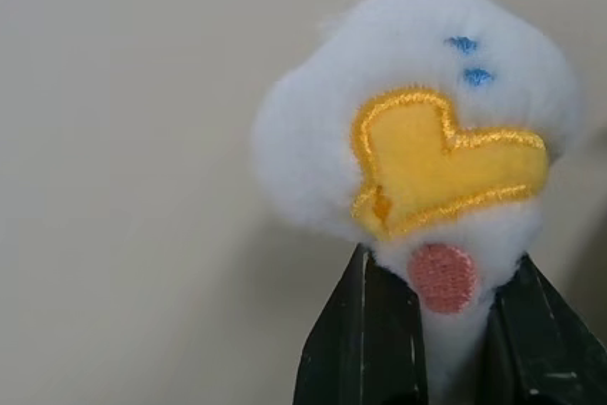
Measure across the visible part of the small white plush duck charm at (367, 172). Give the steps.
Physical size: about 4.3 cm
Endpoints: (254, 127), (533, 238)
Apparent size = sqrt((533 - 254)^2 + (238 - 127)^2) = 300 px
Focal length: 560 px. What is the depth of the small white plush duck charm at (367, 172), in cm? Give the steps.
Distance = focal length * physical size / apparent size = 560 * 4.3 / 300 = 8.0 cm
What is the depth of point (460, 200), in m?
0.07
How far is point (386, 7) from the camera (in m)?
0.08
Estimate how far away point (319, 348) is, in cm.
6.6
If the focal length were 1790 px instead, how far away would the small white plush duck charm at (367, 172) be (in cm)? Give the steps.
Distance = focal length * physical size / apparent size = 1790 * 4.3 / 300 = 25.7 cm
